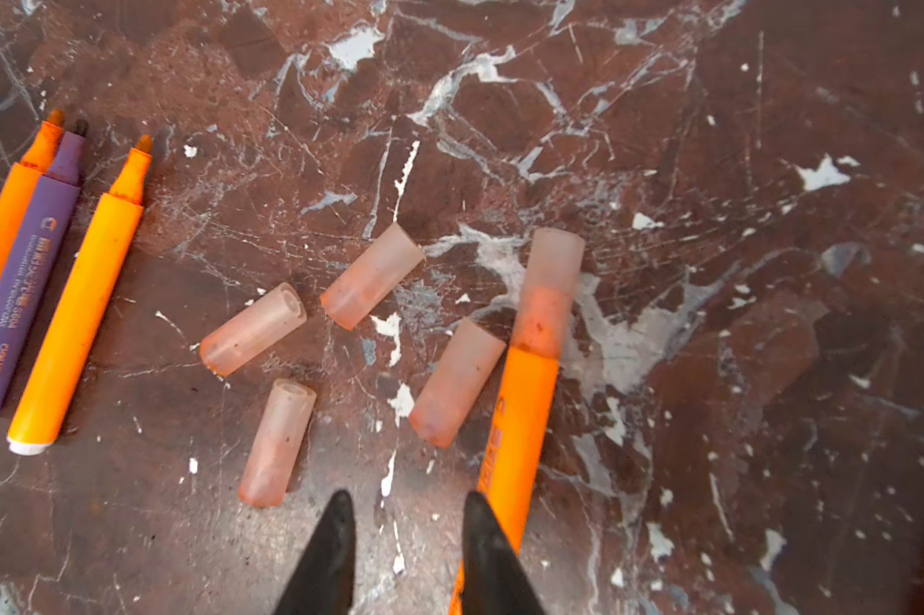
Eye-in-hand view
1. To slide the capped orange pen near [530, 399] toward the purple pen near [22, 281], which way should I push it, right or left, from the camera's view?
Left
2. Moving the capped orange pen near [530, 399] only sideways to close the gap with the purple pen near [22, 281], does it go left or right?
Left
3. In a top-to-bottom list of what's in the photo, would the capped orange pen near [530, 399] be placed after the purple pen near [22, 281]?
Yes
4. If the image is covered over from the top downward, is the capped orange pen near [530, 399] hidden before the purple pen near [22, 281]?
No
